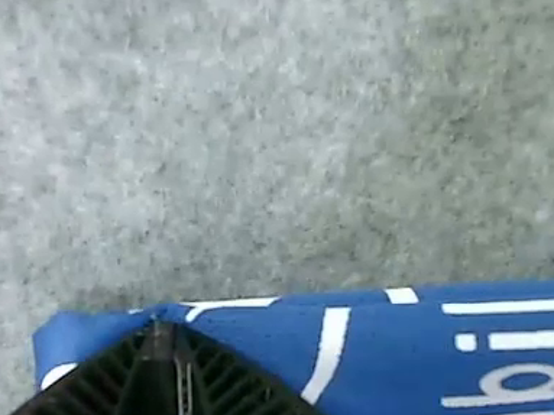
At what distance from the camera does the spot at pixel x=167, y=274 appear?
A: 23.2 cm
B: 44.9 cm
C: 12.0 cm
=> C
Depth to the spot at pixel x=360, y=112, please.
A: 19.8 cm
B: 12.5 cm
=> B
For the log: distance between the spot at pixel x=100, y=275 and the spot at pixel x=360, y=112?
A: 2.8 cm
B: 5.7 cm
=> B
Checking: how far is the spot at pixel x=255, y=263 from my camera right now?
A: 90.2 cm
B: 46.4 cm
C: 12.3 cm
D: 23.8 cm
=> C
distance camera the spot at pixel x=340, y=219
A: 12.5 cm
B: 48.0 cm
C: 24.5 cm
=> A
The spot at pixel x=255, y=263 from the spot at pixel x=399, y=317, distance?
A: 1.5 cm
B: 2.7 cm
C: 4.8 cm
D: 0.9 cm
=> B
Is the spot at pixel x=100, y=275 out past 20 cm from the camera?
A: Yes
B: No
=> B
